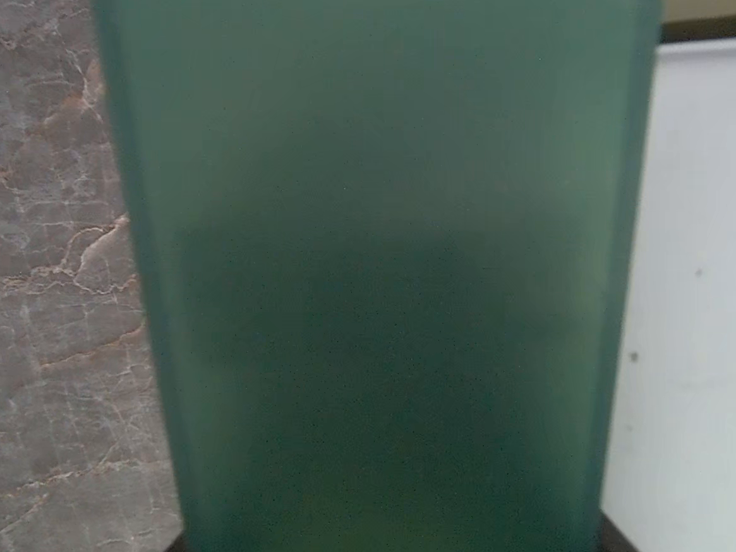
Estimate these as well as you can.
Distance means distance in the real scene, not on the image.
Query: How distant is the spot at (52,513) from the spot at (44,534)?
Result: 0.012 m
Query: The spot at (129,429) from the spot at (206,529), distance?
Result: 0.159 m
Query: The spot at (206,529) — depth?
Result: 0.062 m
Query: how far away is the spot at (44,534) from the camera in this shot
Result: 0.209 m
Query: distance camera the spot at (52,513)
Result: 0.207 m
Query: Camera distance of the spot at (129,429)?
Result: 0.195 m
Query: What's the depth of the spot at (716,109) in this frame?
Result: 0.077 m
